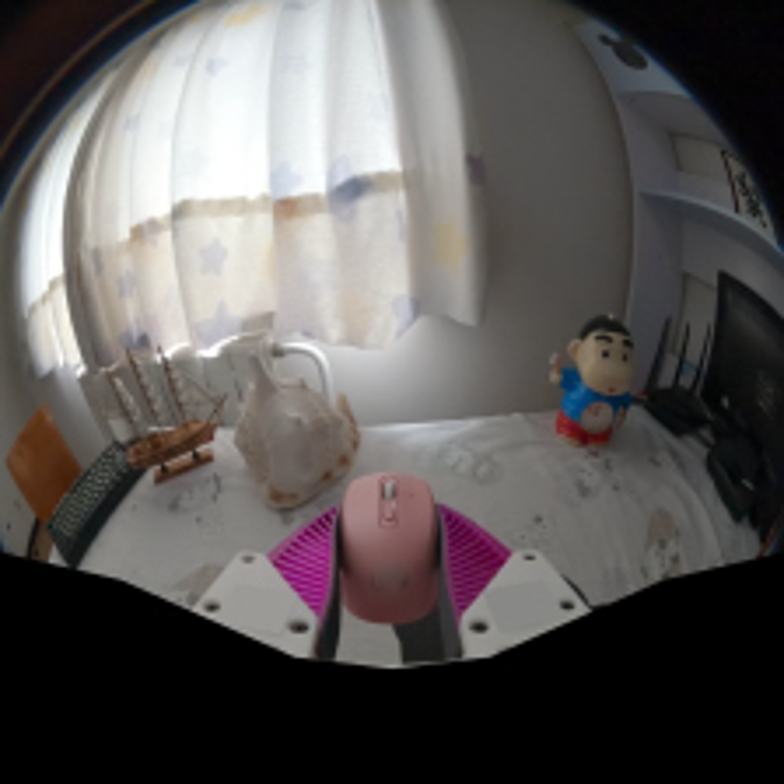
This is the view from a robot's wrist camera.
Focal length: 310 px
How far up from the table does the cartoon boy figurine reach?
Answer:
8 inches
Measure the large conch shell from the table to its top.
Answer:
6 inches
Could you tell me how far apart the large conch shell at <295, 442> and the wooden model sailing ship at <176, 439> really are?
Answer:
9 inches
